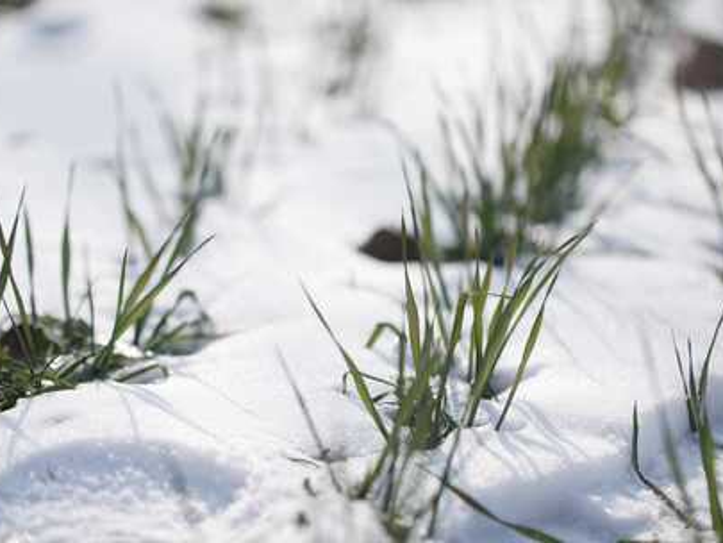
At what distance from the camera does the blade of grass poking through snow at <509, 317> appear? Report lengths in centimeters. 43.7 centimeters
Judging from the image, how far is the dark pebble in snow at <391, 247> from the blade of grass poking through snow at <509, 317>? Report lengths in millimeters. 223 millimeters
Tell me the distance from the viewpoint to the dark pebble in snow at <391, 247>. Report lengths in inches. 25.8 inches
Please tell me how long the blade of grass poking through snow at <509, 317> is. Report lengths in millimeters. 108 millimeters
